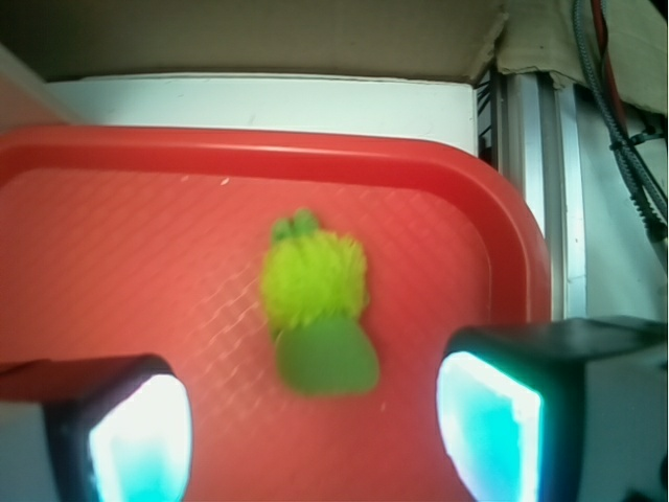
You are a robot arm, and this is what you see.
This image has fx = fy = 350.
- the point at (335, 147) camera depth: 15 cm.
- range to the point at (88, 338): 15 cm.
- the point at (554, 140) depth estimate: 15 cm.
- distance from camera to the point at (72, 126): 16 cm.
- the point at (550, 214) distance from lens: 15 cm.
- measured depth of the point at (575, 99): 16 cm.
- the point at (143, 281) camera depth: 16 cm.
